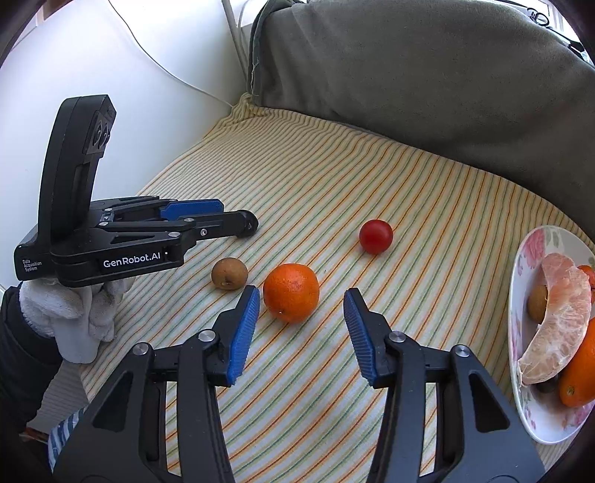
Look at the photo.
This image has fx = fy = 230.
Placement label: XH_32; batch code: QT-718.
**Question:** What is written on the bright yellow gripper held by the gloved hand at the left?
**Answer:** The gripper is black; it reads "GenRobot.AI".

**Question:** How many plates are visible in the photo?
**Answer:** One plate

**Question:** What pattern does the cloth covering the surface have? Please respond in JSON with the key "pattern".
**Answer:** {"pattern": "striped"}

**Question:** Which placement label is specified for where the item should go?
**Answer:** The specified placement label is XH_32.

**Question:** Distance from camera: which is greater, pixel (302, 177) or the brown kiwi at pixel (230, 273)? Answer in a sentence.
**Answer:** The farther one is pixel (302, 177).

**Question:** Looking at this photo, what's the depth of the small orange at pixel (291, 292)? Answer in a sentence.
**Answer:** It's 126 mm away.

